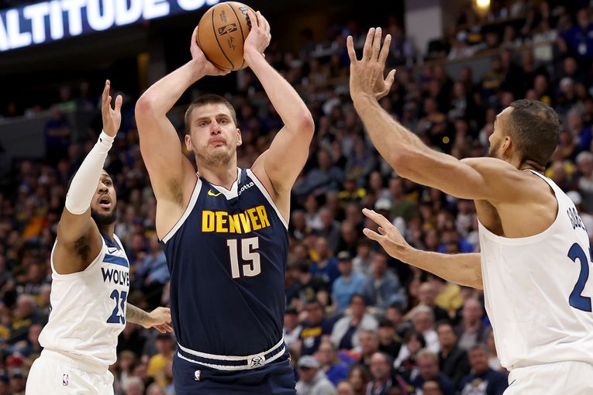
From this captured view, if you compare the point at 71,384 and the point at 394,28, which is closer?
the point at 71,384

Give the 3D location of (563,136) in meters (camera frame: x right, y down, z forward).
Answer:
(3.44, -0.79, 11.53)

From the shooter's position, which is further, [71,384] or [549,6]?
[549,6]

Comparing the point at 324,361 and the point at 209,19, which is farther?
the point at 324,361

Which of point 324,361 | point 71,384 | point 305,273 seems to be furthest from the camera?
point 305,273

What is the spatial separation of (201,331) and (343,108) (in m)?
11.6

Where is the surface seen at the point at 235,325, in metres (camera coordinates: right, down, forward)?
(-0.31, 0.64, 4.47)

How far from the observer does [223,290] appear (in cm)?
447

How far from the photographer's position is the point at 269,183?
474 centimetres

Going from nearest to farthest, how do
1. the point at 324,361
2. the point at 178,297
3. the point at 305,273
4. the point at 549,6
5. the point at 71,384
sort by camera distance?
1. the point at 178,297
2. the point at 71,384
3. the point at 324,361
4. the point at 305,273
5. the point at 549,6

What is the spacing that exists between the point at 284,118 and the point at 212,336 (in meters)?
1.19

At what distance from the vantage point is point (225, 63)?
16.2 feet

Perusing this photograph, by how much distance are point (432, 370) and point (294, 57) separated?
12.2 meters

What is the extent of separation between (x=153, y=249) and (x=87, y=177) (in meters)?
9.01

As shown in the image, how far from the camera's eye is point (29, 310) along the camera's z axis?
13.7 m

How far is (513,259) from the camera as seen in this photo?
4054 millimetres

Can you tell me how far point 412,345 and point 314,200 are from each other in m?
4.45

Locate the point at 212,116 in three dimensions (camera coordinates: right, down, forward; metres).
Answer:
(-0.45, -0.43, 4.75)

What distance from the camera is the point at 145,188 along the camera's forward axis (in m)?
17.1

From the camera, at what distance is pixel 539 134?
166 inches

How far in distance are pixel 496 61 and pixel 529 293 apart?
425 inches

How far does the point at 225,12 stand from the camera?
504 centimetres

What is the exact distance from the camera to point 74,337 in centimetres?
555
